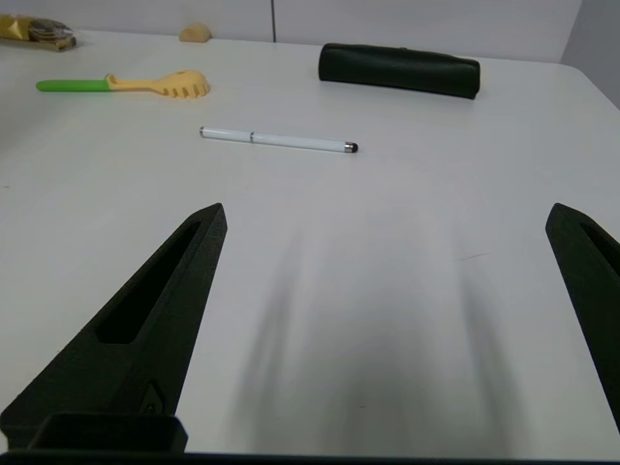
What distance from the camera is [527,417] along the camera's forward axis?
0.627 ft

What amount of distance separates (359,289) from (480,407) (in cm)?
9.4

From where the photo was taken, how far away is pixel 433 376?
0.688ft

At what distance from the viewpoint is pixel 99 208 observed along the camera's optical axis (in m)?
0.32

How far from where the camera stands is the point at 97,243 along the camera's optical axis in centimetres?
29.5

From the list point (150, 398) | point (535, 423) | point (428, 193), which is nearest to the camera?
point (150, 398)

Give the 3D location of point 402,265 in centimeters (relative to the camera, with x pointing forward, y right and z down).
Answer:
(26.9, 6.1, 2.2)

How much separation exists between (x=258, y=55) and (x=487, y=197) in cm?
39.1

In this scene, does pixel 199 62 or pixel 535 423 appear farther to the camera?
pixel 199 62

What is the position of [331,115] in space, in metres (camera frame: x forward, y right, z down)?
(0.433, 0.024, -0.121)

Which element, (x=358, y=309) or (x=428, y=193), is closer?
(x=358, y=309)

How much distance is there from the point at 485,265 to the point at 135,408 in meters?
0.24

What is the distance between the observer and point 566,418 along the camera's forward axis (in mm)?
189

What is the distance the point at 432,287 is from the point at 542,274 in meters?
0.07

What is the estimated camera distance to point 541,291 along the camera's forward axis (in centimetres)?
24.7

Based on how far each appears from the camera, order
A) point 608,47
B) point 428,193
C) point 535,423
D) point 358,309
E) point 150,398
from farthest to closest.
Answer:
1. point 608,47
2. point 428,193
3. point 358,309
4. point 535,423
5. point 150,398

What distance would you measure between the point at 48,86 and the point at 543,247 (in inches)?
20.40

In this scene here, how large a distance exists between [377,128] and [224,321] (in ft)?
0.84

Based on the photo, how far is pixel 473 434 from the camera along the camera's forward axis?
187mm

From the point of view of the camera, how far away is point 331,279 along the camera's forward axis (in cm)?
26.2

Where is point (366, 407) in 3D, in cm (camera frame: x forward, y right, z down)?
(19.9, 2.8, 8.5)

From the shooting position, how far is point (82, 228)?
30.7 centimetres

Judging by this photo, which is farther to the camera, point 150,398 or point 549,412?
point 549,412
